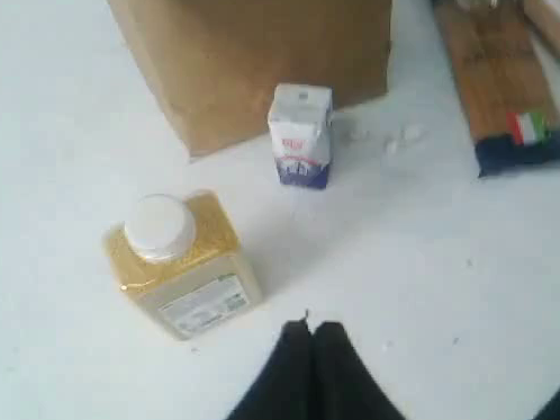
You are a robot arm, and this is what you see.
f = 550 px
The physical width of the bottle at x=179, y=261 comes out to 78 mm.
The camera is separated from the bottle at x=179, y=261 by 345 mm.
